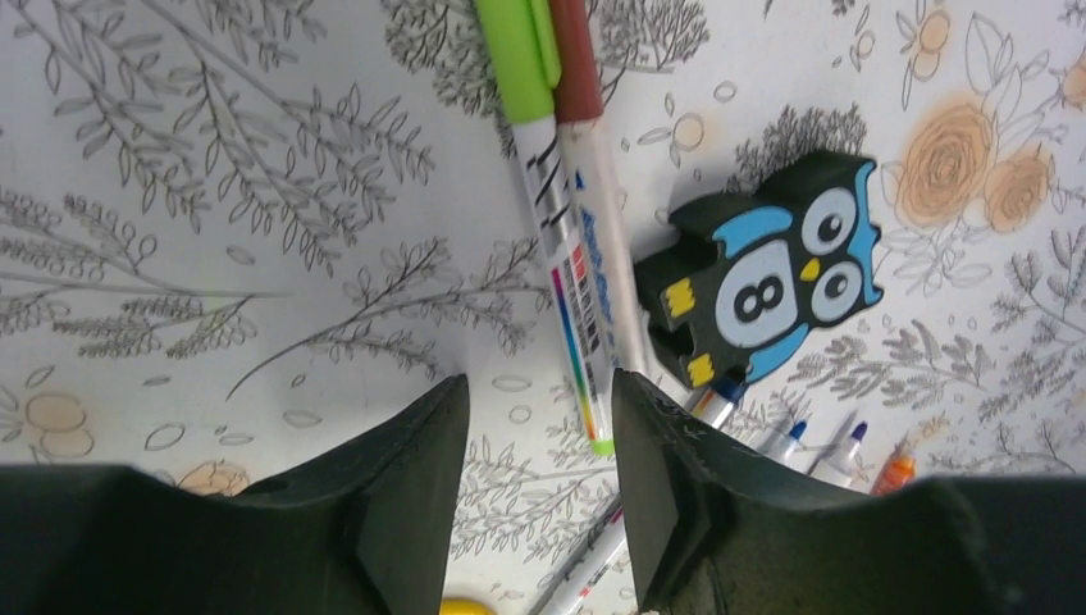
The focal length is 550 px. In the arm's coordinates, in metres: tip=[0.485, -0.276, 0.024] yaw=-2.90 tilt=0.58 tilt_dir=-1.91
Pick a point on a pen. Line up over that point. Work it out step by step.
Pen: at (578, 101)
Spot straight below the gripper: (528, 369)
Gap right in the picture: about 0.007 m
Gap up in the picture: about 0.071 m
Picture right, in the arm's axes = (cos(yaw), sin(yaw)) = (cos(-2.90), sin(-2.90)) = (-0.971, -0.239)
Picture up, in the arm's axes = (-sin(yaw), cos(yaw)) = (0.239, -0.971)
Move = gap right * picture right + gap up * picture up = 0.007 * (-0.971, -0.239) + 0.071 * (0.239, -0.971) = (0.010, -0.071) m
Goal = tip + move = (0.485, -0.276) + (0.010, -0.071) = (0.495, -0.347) m
Length of the move = sqrt(0.010^2 + (-0.071)^2) = 0.072 m
Lined up before moving (within 0.02 m)? 0.072 >= 0.02, so no
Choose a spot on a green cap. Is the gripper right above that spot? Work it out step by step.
Green cap: at (518, 31)
Spot straight below the gripper: (528, 369)
Gap right in the picture: about -0.006 m
Gap up in the picture: about 0.085 m
Picture right, in the arm's axes = (cos(yaw), sin(yaw)) = (cos(-2.90), sin(-2.90)) = (-0.971, -0.239)
Picture up, in the arm's axes = (-sin(yaw), cos(yaw)) = (0.239, -0.971)
Move = gap right * picture right + gap up * picture up = -0.006 * (-0.971, -0.239) + 0.085 * (0.239, -0.971) = (0.026, -0.081) m
Goal = tip + move = (0.485, -0.276) + (0.026, -0.081) = (0.511, -0.357) m
Length of the move = sqrt(0.026^2 + (-0.081)^2) = 0.085 m
Lined up (within 0.02 m)? 0.085 >= 0.02, so no
